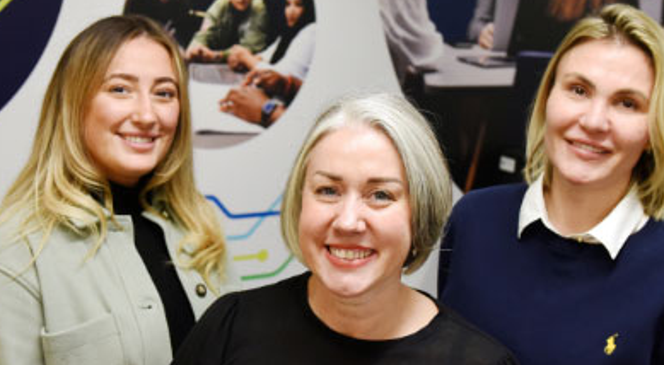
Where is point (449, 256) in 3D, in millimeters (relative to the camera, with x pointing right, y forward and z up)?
(223, 1776, -141)

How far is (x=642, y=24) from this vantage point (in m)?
1.58

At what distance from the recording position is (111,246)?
1588 millimetres

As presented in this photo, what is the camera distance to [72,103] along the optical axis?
1.56m

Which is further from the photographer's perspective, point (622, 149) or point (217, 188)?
point (217, 188)

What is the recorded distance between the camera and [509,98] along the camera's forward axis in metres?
4.39

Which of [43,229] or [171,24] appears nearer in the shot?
[43,229]

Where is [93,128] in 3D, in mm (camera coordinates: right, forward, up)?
(-419, 1569, 94)

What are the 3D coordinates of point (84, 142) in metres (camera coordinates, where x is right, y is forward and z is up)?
(-0.44, 1.59, 0.07)

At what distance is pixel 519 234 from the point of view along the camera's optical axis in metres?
1.66

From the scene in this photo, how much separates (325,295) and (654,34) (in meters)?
0.73

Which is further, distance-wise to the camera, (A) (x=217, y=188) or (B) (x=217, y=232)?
(A) (x=217, y=188)

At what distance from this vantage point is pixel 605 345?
1.50 m

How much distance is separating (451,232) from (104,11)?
194 cm

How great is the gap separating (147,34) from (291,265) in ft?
8.29

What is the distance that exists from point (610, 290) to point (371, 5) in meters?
2.54

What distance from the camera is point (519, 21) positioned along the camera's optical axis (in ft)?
14.2

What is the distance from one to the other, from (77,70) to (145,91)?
0.12 meters

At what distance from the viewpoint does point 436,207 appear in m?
1.34

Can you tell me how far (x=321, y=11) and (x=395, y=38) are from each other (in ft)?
1.31

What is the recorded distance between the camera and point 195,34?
350 cm
